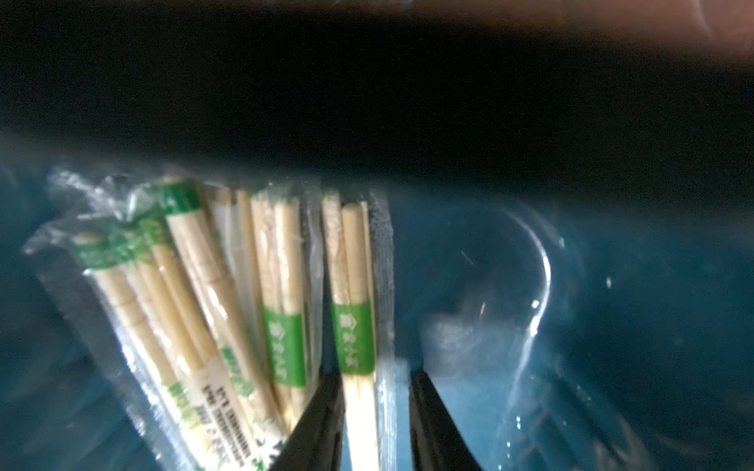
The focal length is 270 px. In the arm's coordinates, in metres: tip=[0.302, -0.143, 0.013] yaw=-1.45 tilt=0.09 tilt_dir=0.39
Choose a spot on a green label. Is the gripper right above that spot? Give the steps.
Green label: pixel (352, 318)
Going straight down, the gripper lands at: (376, 384)
Offset right in the image ≈ -0.007 m
Offset up in the image ≈ 0.030 m
Image right, in the arm's axes = (cos(yaw), sin(yaw)) = (cos(-1.45), sin(-1.45)) = (0.121, -0.993)
Image up, in the arm's axes = (-sin(yaw), cos(yaw)) = (0.993, 0.121)
Move = offset right · image right + offset up · image up = -0.007 · (0.121, -0.993) + 0.030 · (0.993, 0.121) = (0.029, 0.011) m
New position = tip + move = (0.302, -0.143) + (0.029, 0.011) = (0.331, -0.132) m
Length of the move = √(0.029² + 0.011²) = 0.031 m
Lined up (within 0.02 m)? 0.031 ≥ 0.02, so no
